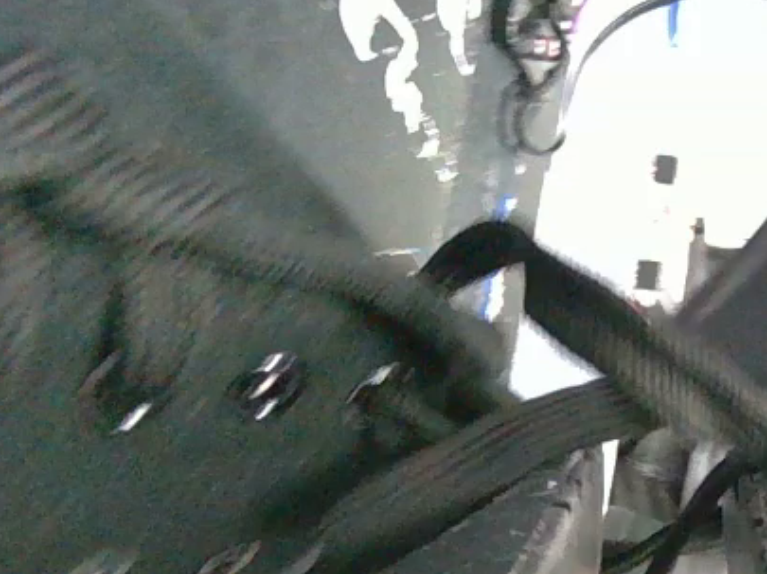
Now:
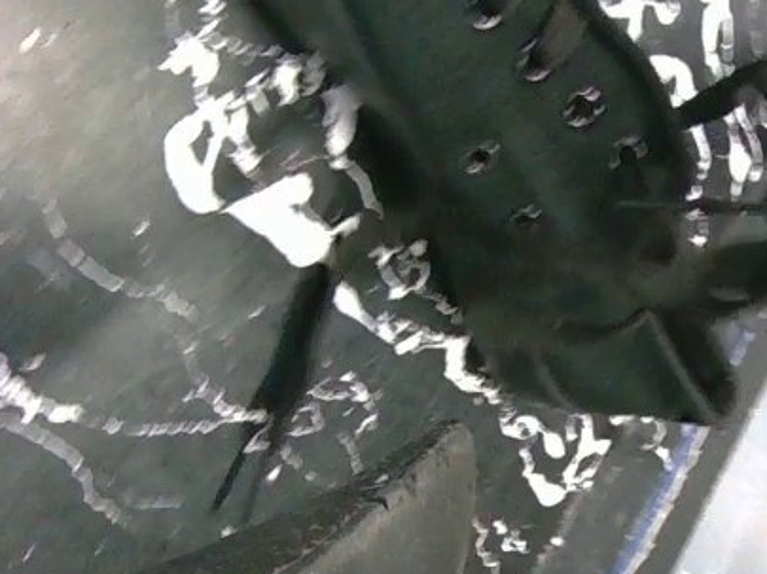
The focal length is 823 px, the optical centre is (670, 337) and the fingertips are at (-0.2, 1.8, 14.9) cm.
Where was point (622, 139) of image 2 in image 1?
[359, 387]
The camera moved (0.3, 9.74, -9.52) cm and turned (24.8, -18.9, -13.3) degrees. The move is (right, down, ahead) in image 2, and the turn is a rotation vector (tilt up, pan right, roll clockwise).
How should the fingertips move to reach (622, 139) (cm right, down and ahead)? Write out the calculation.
In image 1: (359, 387)
Lens distortion: small
Corrected for the turn = (359, 387) rotated by (-24.8, 18.9, 13.3) degrees = (582, 712)
Disparity in y = 712 - 139 = 573 px
Pixels from centre = 712 - 337 = 375 px
Depth = (focal length * move down - pixels from centre * move ahead) / disparity = (823 * 9.74 - 375 * (-9.52)) / 573 = (8016.02 - (-3570)) / 573 = 11586.02 / 573 = 20.2 cm
Right of the camera = (x - centre x) * depth / focal length = (622 - 670) * 20.2 / 823 = -1.2 cm
Down from the camera = (y - centre y) * depth / focal length = (139 - 337) * 20.2 / 823 = -4.9 cm
Offset = (right, down, depth) - fingertips = (-1.2, -4.9, 20.2) - (-0.2, 1.8, 14.9) = (-1.0, -6.7, 5.3) cm
If I closed now, would that point be between the fingertips? no
